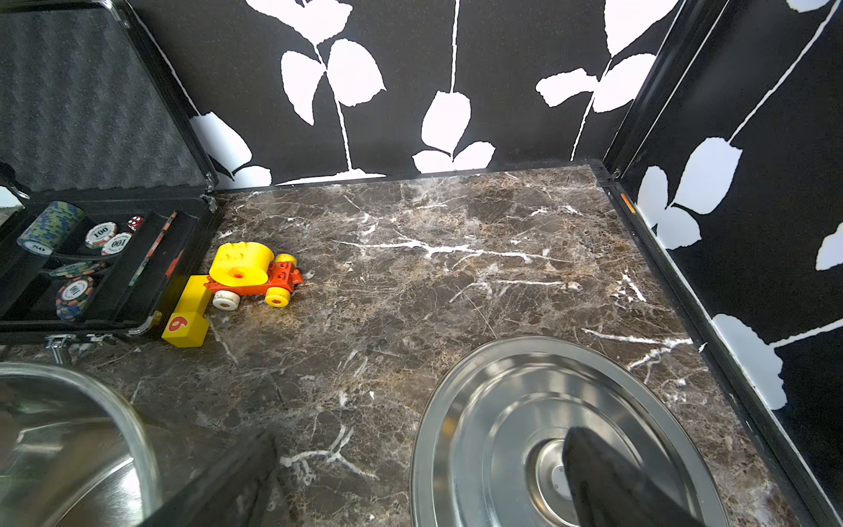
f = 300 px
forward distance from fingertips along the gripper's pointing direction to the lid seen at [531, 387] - 16.1 cm.
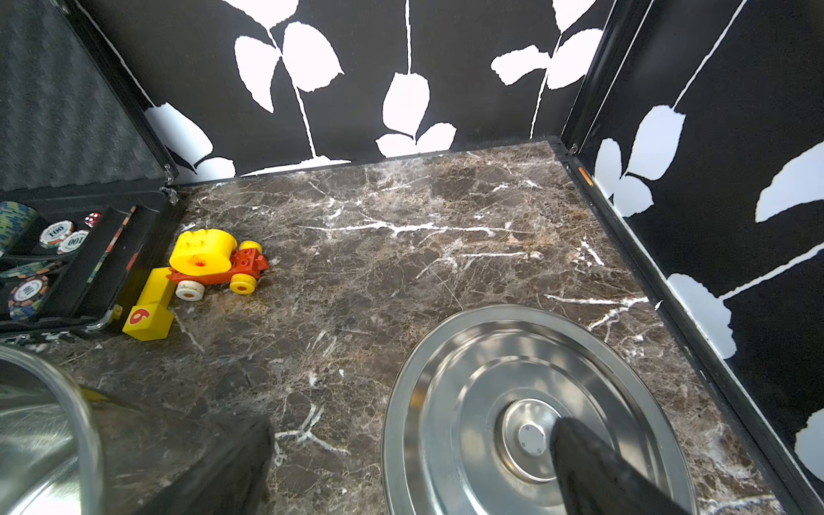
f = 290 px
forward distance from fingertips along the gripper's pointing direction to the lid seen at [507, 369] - 15.0 cm.
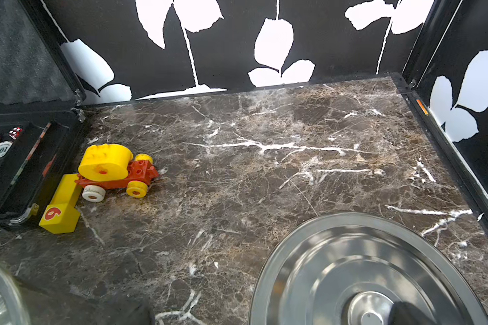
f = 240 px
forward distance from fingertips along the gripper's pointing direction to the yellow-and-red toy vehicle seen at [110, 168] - 24.0 cm.
